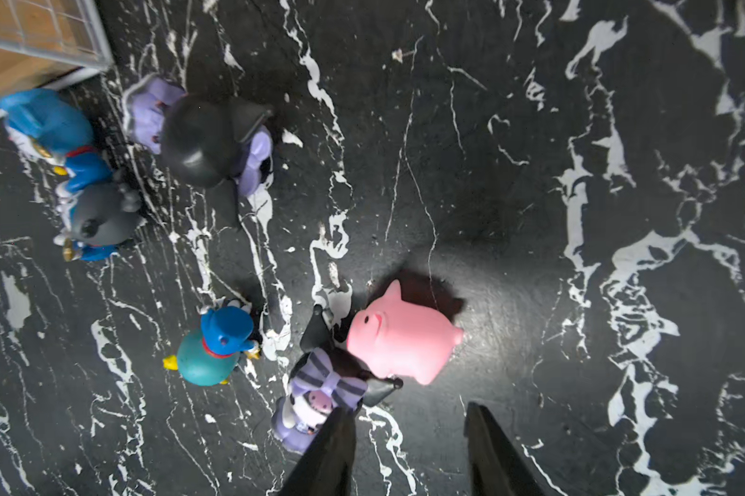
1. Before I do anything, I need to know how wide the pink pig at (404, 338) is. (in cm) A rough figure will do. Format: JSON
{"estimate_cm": 4}
